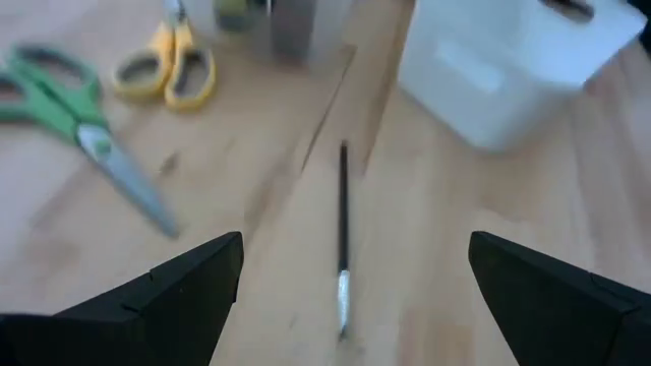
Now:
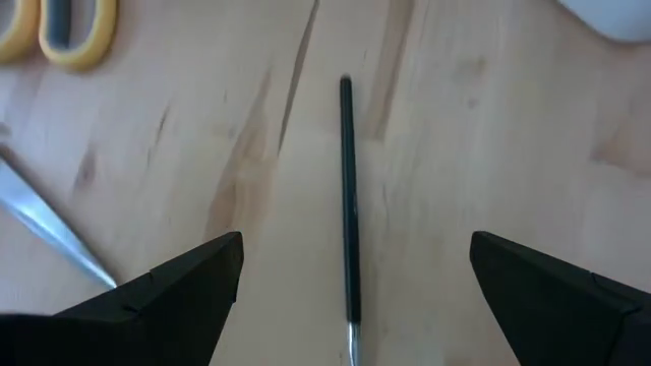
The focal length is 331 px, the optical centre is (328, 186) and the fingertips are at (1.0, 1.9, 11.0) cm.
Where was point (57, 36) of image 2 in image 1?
[177, 88]
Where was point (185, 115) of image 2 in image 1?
[244, 145]
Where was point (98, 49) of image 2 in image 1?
[202, 100]
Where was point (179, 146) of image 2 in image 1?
[237, 161]
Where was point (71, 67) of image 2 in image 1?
[179, 110]
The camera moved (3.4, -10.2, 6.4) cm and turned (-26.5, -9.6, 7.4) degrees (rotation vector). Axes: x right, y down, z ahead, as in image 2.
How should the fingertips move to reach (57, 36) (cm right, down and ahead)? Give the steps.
Match in image 1: (177, 88)
Lens distortion: small
Without the rotation = (177, 88) rotated by (26.5, 9.6, -7.4) degrees = (185, -81)
Disparity in x = 185 - 57 = 128 px
Pixels from centre = 185 - 328 = -143 px
Depth = (focal length · move right - pixels from centre · move ahead) / disparity = (331 · 3.4 - (-143) · 6.4) / 128 = (1125.4 - (-915.2)) / 128 = 2040.6 / 128 = 15.9 cm
Right of the camera ≈ -13.2 cm
Down from the camera ≈ -7.3 cm
Offset = (right, down, depth) - fingertips = (-13.2, -7.3, 15.9) - (1.0, 1.9, 11.0) = (-14.2, -9.2, 4.9) cm
Would closing now pinch that exact spot? no
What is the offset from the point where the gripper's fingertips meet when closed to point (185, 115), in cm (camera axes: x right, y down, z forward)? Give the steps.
Match in image 1: (244, 145)
Lens distortion: small
Without the rotation = (244, 145) rotated by (26.5, 9.6, -7.4) degrees = (276, -19)
Disparity in y = -19 - 115 = -134 px
Pixels from centre = -19 - 186 = -205 px
Depth = (focal length · move down - pixels from centre · move ahead) / disparity = (331 · (-10.2) - (-205) · 6.4) / (-134) = (-3376.2 - (-1312)) / (-134) = -2064.2 / (-134) = 15.4 cm
Right of the camera = (x - centre x) · depth / focal length = (185 - 328) · 15.4 / 331 = -6.7 cm
Down from the camera = (y - centre y) · depth / focal length = (115 - 186) · 15.4 / 331 = -3.3 cm
Offset = (right, down, depth) - fingertips = (-6.7, -3.3, 15.4) - (1.0, 1.9, 11.0) = (-7.7, -5.2, 4.4) cm
Would closing now pinch that exact spot? no
